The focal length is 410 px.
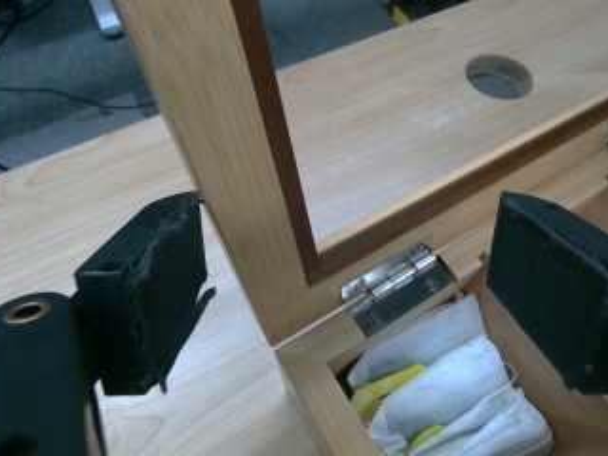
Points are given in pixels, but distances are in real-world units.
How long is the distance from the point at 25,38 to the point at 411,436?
170.9 centimetres

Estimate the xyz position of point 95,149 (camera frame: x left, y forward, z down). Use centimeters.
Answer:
(13.5, 27.0, -5.1)

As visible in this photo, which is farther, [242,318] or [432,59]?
[432,59]

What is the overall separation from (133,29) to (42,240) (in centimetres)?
21.1

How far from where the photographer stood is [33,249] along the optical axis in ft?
0.764

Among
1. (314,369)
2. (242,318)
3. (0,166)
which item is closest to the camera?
(314,369)

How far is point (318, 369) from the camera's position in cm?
12.7

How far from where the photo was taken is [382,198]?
0.812 feet

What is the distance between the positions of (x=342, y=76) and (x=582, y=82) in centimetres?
17.9

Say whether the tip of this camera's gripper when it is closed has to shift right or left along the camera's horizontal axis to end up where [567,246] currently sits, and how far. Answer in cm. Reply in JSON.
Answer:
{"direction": "right", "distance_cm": 2.7}

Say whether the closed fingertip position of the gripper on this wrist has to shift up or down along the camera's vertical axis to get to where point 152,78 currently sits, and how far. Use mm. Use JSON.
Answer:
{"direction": "up", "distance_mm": 33}

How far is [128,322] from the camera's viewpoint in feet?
0.229

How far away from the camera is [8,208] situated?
0.811ft

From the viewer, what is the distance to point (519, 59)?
312mm

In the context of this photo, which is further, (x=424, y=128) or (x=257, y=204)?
(x=424, y=128)

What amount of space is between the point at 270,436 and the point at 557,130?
17.5cm

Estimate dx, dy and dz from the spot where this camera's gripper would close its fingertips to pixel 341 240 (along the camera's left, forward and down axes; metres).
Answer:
(0.003, 0.019, -0.003)

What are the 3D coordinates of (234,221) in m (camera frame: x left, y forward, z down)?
(0.016, 0.099, -0.002)

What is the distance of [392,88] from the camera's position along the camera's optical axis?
0.296 metres

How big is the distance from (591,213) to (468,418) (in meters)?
0.102

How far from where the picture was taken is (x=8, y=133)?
1.168 metres

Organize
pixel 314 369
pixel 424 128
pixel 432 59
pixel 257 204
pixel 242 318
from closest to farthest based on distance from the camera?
pixel 257 204, pixel 314 369, pixel 242 318, pixel 424 128, pixel 432 59

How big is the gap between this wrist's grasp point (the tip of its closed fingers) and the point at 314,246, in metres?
0.013

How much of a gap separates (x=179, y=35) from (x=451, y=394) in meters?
0.144

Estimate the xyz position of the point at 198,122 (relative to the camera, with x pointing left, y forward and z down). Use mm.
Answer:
(21, 82, -21)

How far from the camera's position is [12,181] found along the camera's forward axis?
257 mm

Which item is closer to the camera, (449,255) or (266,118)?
(266,118)
